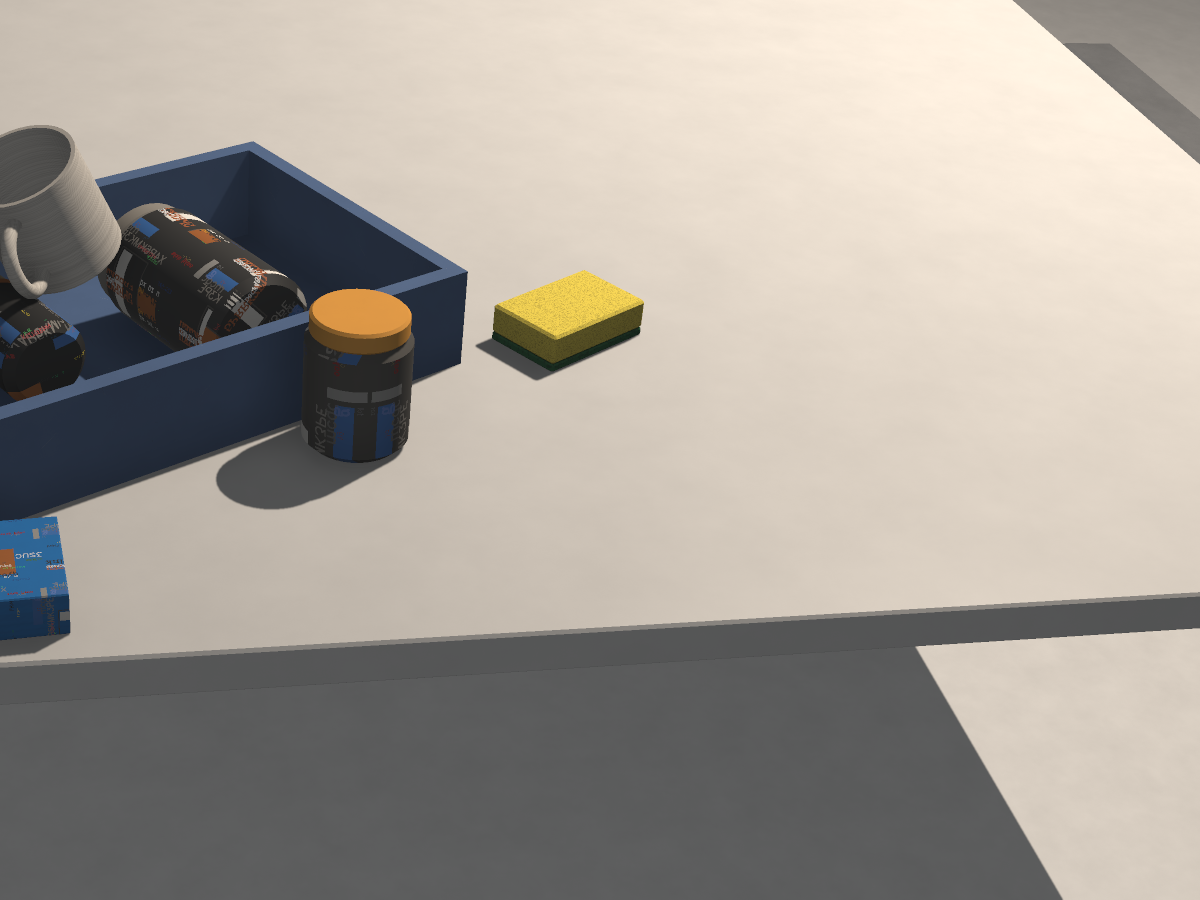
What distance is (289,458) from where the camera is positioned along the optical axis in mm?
1311

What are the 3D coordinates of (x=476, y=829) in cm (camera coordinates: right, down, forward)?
(-13.3, 40.8, 213.7)

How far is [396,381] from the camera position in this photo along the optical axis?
128.9cm

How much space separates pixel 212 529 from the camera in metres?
1.233

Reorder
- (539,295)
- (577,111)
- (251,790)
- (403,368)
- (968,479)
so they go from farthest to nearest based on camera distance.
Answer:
(251,790), (577,111), (539,295), (968,479), (403,368)

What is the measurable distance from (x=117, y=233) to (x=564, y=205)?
44.3cm

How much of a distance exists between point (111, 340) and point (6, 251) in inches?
5.46

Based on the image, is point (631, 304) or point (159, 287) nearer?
point (159, 287)

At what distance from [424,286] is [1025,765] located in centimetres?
123.1

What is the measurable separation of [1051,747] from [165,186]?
1.339 m

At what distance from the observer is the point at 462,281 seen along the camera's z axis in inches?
55.24

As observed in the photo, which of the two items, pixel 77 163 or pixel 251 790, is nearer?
pixel 77 163

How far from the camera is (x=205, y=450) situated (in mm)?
1303

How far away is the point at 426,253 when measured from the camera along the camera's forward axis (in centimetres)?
141.9

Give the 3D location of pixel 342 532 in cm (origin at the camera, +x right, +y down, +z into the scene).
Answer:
(-16.1, 5.2, 124.5)

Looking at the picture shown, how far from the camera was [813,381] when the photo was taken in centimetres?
147.4

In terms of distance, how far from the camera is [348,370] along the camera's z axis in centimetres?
127.1
